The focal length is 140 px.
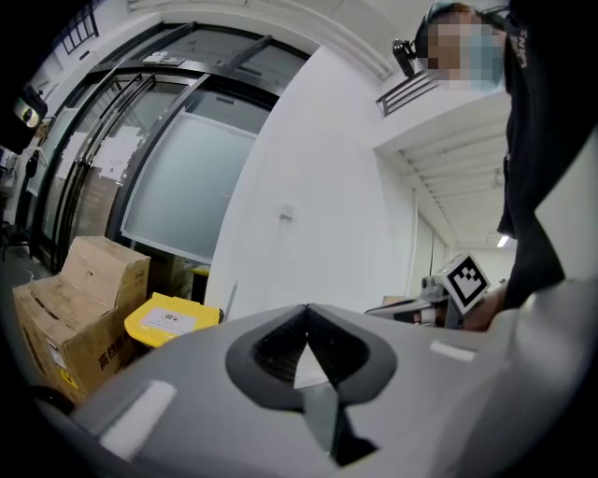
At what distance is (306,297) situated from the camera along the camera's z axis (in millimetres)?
979

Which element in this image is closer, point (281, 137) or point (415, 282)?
point (281, 137)

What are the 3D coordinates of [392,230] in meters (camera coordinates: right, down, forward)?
(1.104, -0.094, 1.534)

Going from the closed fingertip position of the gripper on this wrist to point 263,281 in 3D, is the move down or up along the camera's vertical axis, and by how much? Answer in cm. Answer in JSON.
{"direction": "down", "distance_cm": 22.1}

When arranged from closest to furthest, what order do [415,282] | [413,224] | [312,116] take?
[312,116]
[413,224]
[415,282]

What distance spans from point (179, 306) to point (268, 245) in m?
0.600

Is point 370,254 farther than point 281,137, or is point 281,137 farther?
point 370,254

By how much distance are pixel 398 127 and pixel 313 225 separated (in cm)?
149.5

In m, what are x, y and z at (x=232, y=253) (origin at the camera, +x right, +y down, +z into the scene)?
(-0.400, 0.090, 0.763)

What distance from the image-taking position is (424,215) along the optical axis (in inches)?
94.07

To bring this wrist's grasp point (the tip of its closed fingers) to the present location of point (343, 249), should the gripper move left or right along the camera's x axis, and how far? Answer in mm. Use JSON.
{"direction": "right", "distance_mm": 340}

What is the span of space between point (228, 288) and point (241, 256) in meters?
0.209

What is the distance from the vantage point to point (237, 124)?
1.133 m

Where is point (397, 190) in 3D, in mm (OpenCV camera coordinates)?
(1295, -636, 1642)

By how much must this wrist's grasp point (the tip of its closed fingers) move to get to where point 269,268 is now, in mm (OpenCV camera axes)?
(-211, 140, 760)

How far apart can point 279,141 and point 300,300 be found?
1.163 m

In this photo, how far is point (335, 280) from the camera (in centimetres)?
110.5

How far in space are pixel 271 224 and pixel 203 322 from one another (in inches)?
25.70

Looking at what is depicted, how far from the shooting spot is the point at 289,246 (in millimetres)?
935

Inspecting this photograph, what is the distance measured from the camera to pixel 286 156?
0.931 meters

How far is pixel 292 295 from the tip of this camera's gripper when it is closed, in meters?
0.896

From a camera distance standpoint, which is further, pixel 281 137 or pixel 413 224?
pixel 413 224

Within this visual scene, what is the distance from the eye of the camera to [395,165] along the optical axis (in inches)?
64.88

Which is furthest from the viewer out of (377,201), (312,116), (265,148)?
(377,201)

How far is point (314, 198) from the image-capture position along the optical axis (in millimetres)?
1029

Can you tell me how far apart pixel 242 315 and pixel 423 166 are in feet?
9.290

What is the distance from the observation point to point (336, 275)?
110.9cm
